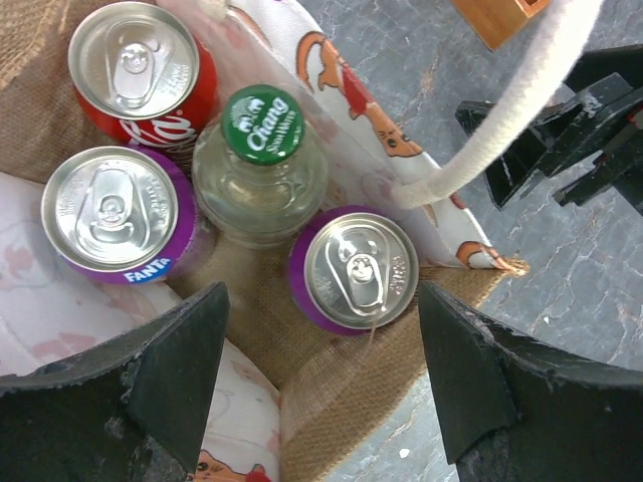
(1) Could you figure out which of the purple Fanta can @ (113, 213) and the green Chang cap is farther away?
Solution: purple Fanta can
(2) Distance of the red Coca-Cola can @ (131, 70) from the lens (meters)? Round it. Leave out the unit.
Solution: 0.17
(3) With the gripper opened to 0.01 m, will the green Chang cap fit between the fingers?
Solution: No.
